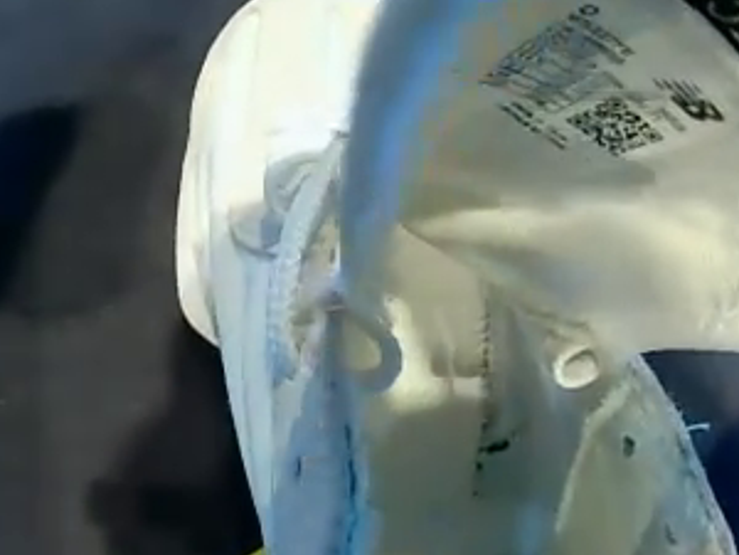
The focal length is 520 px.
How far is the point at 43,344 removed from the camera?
0.169 metres

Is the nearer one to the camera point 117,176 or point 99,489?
point 99,489

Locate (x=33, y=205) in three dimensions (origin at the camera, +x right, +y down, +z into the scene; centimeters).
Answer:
(-13.4, -3.4, 17.9)

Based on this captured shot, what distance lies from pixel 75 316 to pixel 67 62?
0.386ft

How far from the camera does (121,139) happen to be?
187 mm

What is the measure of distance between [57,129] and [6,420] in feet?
0.403

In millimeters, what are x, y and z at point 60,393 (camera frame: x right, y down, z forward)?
(-115, 41, 166)

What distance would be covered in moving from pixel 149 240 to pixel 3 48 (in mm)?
140

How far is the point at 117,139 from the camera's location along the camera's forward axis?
0.612 ft

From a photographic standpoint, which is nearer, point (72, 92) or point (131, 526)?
point (131, 526)

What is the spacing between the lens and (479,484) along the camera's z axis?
0.156 meters

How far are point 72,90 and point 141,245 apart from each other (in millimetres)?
84

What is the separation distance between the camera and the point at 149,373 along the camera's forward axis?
0.171 m

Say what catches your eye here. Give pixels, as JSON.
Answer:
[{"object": "tongue", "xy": [695, 70]}]

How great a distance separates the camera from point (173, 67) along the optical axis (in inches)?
7.66

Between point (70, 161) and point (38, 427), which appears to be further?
point (70, 161)

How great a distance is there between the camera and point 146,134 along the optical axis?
7.40 inches

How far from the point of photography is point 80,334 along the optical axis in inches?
6.75
